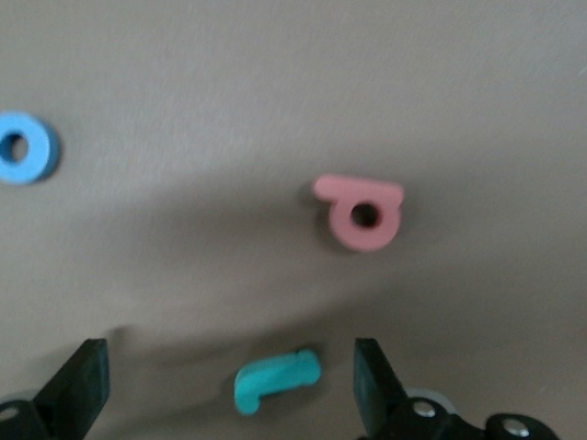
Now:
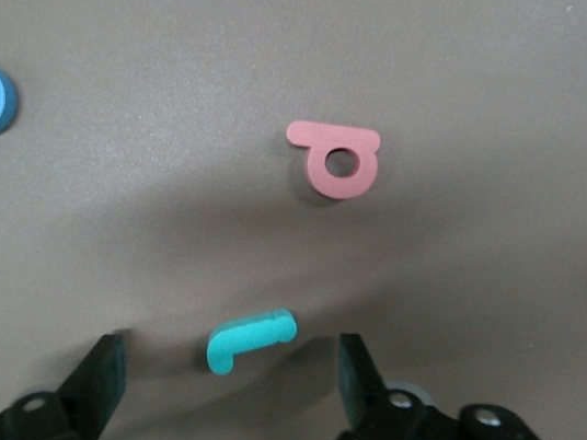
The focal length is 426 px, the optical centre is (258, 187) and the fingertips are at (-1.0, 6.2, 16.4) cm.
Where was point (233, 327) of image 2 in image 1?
[260, 368]
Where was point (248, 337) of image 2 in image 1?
[273, 378]
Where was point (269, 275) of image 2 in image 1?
[290, 308]
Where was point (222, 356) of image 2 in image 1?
[249, 396]
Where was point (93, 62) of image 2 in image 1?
[131, 114]
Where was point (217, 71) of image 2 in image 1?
[248, 124]
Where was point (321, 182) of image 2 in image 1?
[346, 234]
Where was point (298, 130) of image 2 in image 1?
[325, 183]
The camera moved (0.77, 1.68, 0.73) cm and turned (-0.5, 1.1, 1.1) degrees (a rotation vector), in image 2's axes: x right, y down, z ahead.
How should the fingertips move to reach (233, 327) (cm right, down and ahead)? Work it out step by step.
Match in image 1: (260, 368)
Lens distortion: small
Without the rotation = (260, 368) rotated by (0.5, -1.1, -1.1) degrees = (255, 364)
Shift in y = 364 - 327 = 37 px
Pixels from centre = 364 - 187 = 177 px
Depth = (focal length * move down - pixels from centre * move ahead) / shift = (426 * 1.68 - 177 * 0.73) / 37 = (715.68 - 129.21) / 37 = 586.47 / 37 = 15.9 cm
Right of the camera = (x - centre x) * depth / focal length = (233 - 258) * 15.9 / 426 = -0.9 cm
Down from the camera = (y - centre y) * depth / focal length = (327 - 187) * 15.9 / 426 = 5.2 cm
From the fingertips = (right, down, depth) - fingertips = (-0.9, 5.2, 15.9) - (-1.0, 6.2, 16.4) = (0.1, -1.0, -0.5) cm
Would the fingertips close on that exact spot? maybe
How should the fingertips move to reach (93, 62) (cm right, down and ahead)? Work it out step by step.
Match in image 1: (131, 114)
Lens distortion: small
Without the rotation = (131, 114) rotated by (0.5, -1.1, -1.1) degrees = (120, 112)
Shift in y = 112 - 62 = 50 px
Pixels from centre = 112 - 187 = -75 px
Depth = (focal length * move down - pixels from centre * move ahead) / shift = (426 * 1.68 - (-75) * 0.73) / 50 = (715.68 - (-54.75)) / 50 = 770.43 / 50 = 15.4 cm
Right of the camera = (x - centre x) * depth / focal length = (93 - 258) * 15.4 / 426 = -6.0 cm
Down from the camera = (y - centre y) * depth / focal length = (62 - 187) * 15.4 / 426 = -4.5 cm
From the fingertips = (right, down, depth) - fingertips = (-6.0, -4.5, 15.4) - (-1.0, 6.2, 16.4) = (-5.0, -10.7, -1.0) cm
Would the fingertips close on that exact spot? no
